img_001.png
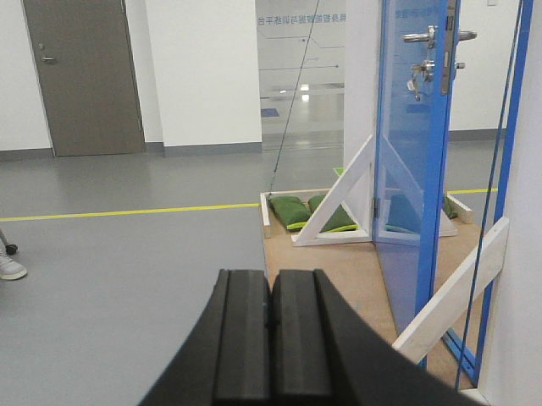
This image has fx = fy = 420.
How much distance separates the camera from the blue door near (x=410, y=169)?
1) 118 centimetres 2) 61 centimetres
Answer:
1)
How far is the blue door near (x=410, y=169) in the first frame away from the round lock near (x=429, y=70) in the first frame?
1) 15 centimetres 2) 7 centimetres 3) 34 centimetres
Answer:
3)
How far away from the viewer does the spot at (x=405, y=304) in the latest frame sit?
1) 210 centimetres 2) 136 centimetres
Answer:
2)
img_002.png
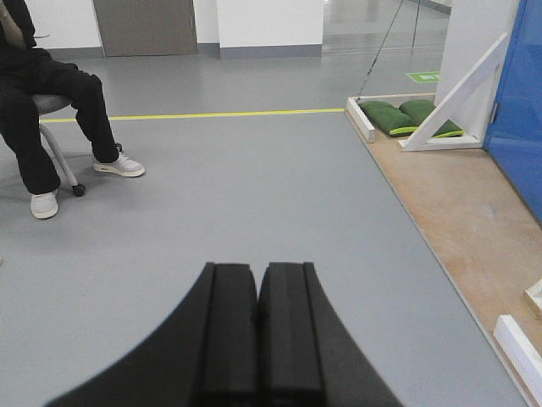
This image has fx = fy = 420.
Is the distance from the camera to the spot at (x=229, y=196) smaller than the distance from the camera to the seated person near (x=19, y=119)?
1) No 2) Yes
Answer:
1)
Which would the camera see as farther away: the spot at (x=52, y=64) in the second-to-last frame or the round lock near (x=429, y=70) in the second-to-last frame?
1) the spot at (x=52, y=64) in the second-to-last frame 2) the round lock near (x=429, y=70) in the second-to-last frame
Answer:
1)
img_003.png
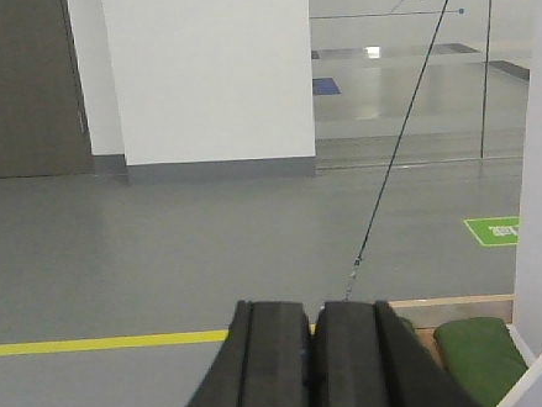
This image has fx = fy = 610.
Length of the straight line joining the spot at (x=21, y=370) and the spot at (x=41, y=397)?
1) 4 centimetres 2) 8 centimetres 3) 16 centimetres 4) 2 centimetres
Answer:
3)
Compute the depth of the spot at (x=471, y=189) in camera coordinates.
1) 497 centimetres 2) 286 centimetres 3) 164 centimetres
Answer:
2)
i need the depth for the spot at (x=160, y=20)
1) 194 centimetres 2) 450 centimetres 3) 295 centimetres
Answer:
3)
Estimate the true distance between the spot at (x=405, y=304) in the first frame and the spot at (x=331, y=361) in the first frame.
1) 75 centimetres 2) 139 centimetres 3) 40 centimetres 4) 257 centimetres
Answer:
2)
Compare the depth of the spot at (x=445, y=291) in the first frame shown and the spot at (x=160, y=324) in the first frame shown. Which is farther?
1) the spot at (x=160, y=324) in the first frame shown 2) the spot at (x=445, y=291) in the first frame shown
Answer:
1)
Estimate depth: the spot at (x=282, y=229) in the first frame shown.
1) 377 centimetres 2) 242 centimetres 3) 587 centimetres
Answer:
2)
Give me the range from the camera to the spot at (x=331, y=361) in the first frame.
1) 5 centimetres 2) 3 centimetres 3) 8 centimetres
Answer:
3)
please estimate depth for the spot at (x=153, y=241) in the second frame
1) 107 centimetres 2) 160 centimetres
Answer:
2)
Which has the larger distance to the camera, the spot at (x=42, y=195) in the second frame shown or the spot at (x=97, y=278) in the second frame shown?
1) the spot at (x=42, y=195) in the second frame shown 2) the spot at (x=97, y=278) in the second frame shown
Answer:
1)
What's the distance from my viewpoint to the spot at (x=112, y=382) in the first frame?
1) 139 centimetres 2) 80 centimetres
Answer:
1)
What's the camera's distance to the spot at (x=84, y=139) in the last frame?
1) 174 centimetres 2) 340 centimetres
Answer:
2)
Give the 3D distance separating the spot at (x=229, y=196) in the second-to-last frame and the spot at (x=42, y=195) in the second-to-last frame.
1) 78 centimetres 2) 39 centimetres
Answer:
1)
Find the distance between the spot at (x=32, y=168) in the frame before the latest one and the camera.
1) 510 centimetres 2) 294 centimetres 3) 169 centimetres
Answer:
3)
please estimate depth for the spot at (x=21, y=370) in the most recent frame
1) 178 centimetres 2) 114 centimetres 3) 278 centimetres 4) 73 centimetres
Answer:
1)
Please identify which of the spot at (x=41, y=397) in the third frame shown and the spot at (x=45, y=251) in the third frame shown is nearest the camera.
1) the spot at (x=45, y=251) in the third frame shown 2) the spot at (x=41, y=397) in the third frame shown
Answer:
2)
